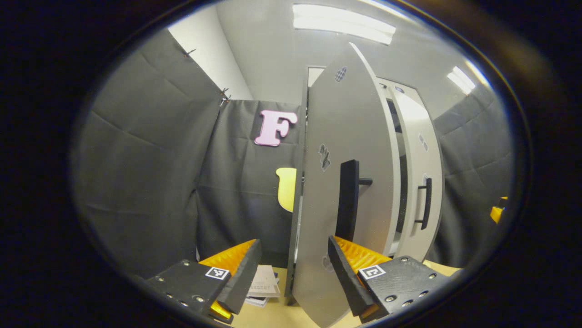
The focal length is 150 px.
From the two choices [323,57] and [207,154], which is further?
[323,57]

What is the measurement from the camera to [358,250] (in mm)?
95

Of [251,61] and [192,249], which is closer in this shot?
[192,249]

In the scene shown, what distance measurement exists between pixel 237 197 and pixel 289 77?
2.229 metres

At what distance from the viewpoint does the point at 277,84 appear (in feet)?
7.239

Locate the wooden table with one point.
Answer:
[277, 314]

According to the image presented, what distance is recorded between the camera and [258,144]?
1082mm

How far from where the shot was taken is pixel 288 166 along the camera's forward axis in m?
1.039

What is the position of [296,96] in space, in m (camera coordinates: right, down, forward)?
(0.112, -1.565, 2.566)

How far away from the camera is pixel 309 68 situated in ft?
1.539

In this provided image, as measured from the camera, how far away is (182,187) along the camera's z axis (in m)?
0.707

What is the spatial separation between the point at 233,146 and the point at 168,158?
0.509 m

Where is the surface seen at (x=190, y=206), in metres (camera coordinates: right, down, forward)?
(-0.663, 0.299, 0.758)

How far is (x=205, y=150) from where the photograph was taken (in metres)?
0.940

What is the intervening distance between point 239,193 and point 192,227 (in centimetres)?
45.1

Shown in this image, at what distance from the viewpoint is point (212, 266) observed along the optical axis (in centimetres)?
7.1

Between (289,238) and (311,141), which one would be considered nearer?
(311,141)

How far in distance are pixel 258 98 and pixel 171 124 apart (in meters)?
2.526
